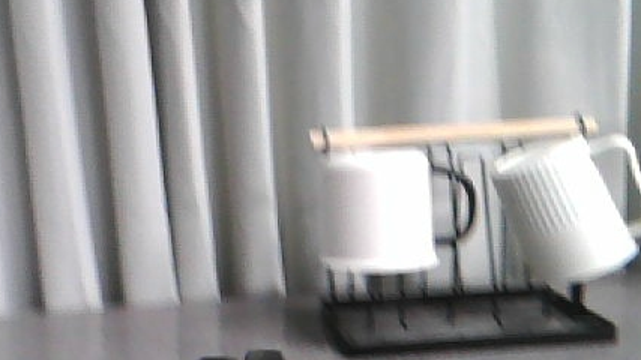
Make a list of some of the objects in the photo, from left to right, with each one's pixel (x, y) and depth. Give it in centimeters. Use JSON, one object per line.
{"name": "white mug", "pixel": [377, 213], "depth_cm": 56.6}
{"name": "black mug rack", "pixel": [500, 305], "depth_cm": 70.6}

